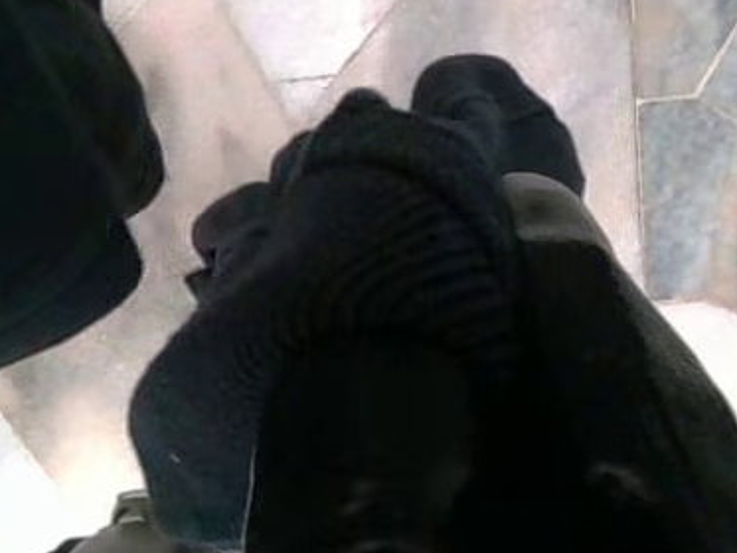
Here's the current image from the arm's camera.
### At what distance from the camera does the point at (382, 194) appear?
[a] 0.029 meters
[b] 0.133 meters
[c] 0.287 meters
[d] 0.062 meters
[d]

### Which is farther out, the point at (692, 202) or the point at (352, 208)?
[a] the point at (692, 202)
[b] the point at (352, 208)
[a]

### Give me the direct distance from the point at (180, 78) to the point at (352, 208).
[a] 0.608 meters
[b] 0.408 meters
[a]

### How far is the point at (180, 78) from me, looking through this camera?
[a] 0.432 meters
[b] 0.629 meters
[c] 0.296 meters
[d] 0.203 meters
[b]

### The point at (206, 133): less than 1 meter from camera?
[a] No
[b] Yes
[b]

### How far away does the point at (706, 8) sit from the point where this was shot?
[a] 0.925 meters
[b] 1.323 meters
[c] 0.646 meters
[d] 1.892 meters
[c]

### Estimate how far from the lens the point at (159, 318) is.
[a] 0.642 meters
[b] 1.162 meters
[a]

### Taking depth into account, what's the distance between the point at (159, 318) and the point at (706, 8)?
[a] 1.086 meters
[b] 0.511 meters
[b]

